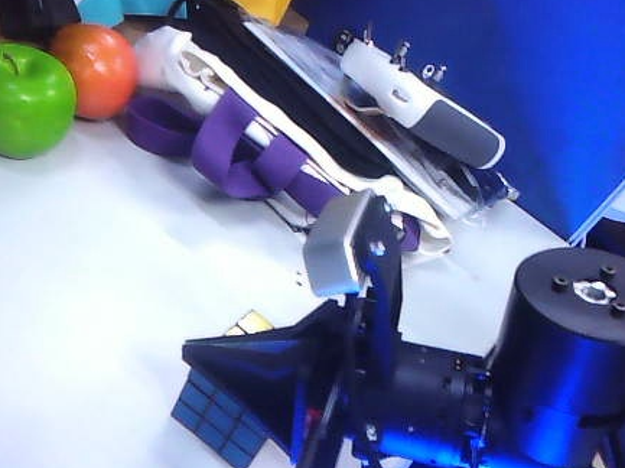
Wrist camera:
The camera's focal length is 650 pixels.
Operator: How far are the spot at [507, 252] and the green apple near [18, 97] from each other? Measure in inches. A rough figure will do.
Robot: I get 19 in.
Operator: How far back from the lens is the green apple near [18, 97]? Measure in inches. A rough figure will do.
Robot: Roughly 18 in from the viewpoint.
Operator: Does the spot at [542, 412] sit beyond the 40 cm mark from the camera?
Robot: no
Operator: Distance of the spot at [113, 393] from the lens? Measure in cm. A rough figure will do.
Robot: 38 cm, roughly.
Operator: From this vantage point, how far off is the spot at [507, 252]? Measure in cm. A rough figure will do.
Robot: I'd say 70 cm.
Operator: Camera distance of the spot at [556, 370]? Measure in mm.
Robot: About 265 mm from the camera.
